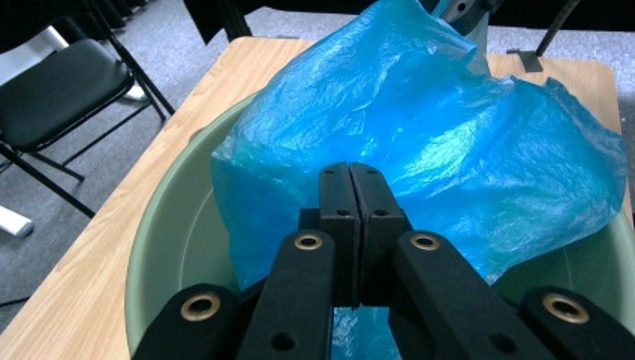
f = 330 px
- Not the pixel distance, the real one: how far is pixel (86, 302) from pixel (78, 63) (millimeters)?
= 965
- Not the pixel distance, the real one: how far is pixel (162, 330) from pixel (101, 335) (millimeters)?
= 381
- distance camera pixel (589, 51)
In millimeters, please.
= 1234
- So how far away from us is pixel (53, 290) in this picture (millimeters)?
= 383
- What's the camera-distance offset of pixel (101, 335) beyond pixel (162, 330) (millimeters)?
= 290
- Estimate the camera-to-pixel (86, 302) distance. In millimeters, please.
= 367
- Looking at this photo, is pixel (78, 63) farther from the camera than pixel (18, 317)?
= Yes.
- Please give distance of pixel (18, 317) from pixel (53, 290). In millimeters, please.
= 41
